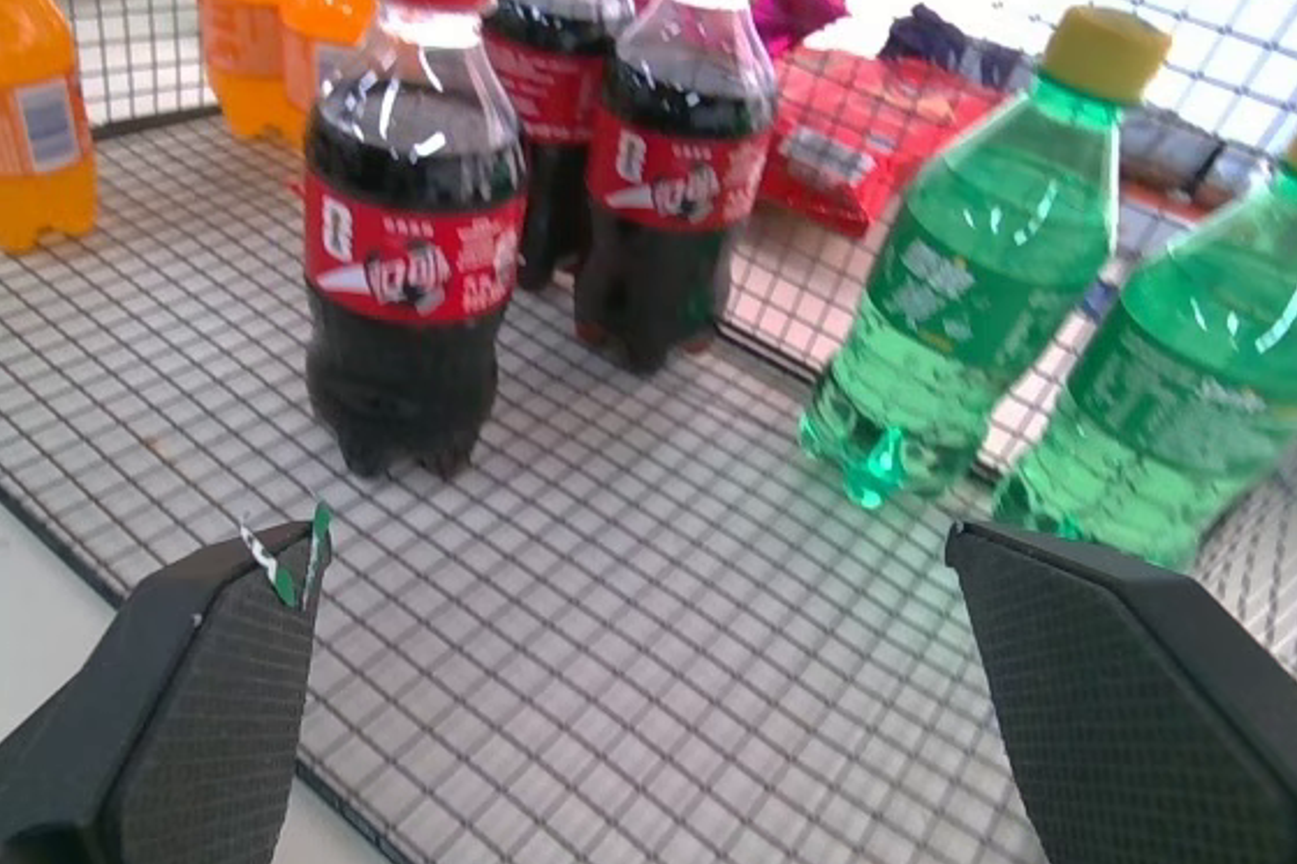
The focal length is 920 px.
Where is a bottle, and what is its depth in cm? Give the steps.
Location: (999, 239)
Endpoints: (905, 197), (1071, 308)
Apparent span = √((1071 - 905)² + (308 - 197)²) = 200 px
True span ≈ 6.0 cm
Depth = focal length × true span / apparent span = 920 × 6.0 / 200 = 27.6 cm
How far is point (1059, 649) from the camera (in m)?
0.08
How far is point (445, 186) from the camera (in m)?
0.25
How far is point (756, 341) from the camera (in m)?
0.42
